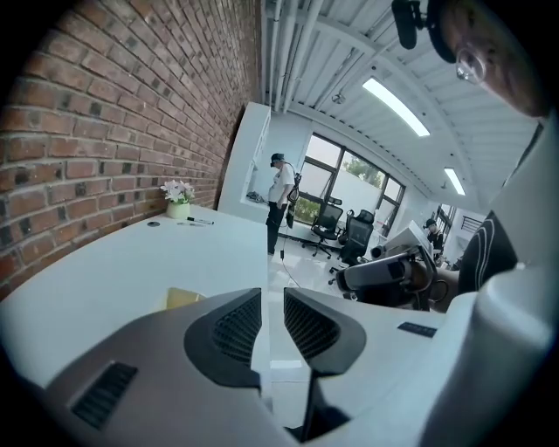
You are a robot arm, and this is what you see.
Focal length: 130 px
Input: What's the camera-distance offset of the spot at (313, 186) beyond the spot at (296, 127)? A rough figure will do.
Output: 2 ft
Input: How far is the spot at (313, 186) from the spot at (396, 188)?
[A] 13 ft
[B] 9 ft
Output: B
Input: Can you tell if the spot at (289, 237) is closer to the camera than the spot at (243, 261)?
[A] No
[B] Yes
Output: A
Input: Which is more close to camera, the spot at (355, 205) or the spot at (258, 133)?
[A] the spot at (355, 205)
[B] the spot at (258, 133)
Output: B
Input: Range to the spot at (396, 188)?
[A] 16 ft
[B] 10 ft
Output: B
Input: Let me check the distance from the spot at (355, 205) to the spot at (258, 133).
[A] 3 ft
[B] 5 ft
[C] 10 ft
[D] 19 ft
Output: C
